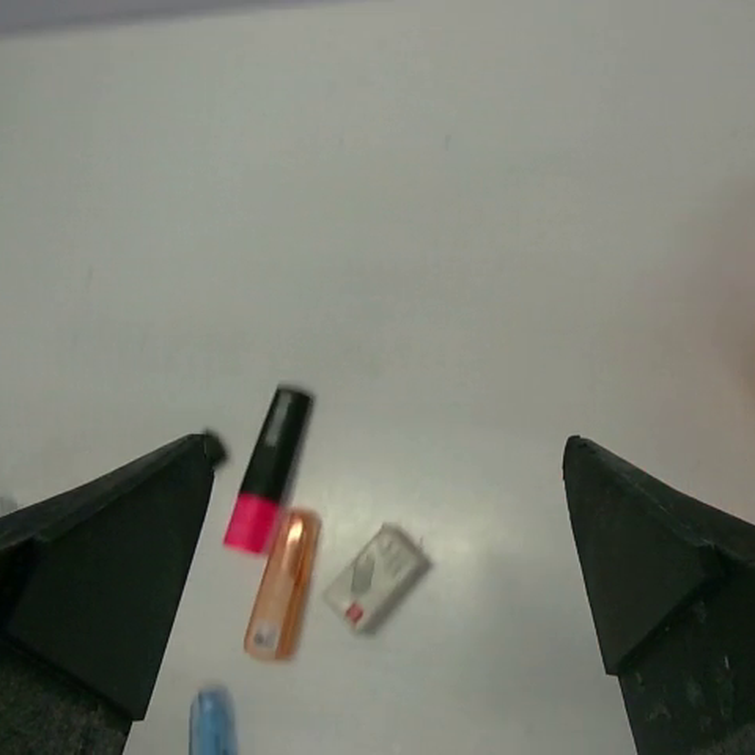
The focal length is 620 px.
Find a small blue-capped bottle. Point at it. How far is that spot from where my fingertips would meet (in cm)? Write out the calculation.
Where the fingertips would meet: at (384, 452), depth ≈ 14.9 cm
Small blue-capped bottle: at (211, 719), depth ≈ 34.3 cm
Forward = object depth - fingertip depth = 34.3 - 14.9 = 19.4 cm
Right of the fingertips ≈ -10.5 cm
Down from the fingertips ≈ 17.5 cm
Straight-line distance = √(forward² + right² + down²) = √(19.4² + (-10.5)² + 17.5²) = 28.2 cm
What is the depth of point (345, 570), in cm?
34.3
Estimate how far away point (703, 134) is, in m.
0.384
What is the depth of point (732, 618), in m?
0.072
